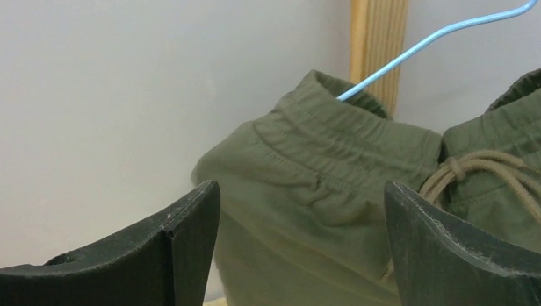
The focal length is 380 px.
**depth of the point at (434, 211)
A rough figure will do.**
0.11 meters.

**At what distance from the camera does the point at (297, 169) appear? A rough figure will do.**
0.23 meters.

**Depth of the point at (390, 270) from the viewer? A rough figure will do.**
0.25 meters.

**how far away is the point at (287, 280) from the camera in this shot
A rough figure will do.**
0.33 meters.

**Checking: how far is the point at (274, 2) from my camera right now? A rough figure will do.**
0.29 meters.

